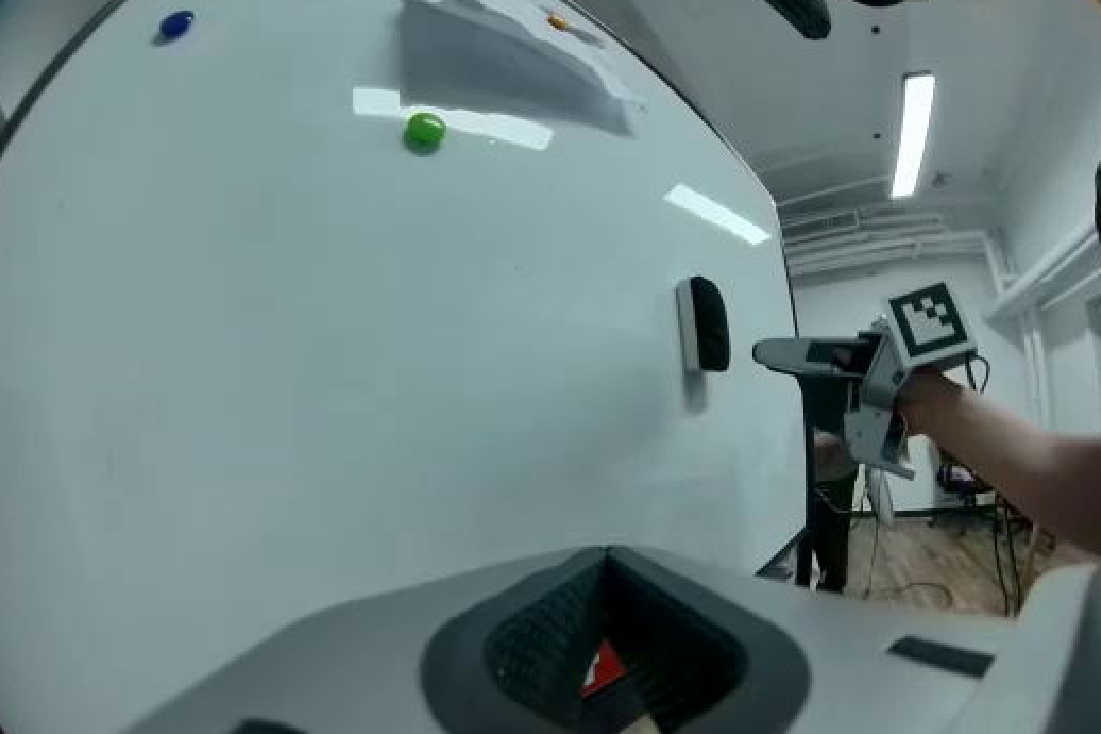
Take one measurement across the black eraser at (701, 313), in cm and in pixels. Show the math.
Physical size ≈ 11.3 cm
Endpoints: (698, 276), (708, 374)
Size in pixels = √((708 − 698)² + (374 − 276)²) = 99 px
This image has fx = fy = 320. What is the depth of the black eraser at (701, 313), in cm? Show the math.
Depth = focal length × physical size / size in pixels = 320 × 11.3 / 99 = 36.5 cm
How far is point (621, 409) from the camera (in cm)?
28.0
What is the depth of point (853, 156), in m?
2.11
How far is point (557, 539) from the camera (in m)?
0.22
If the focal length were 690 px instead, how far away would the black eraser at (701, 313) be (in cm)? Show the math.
Depth = focal length × physical size / size in pixels = 690 × 11.3 / 99 = 78.8 cm
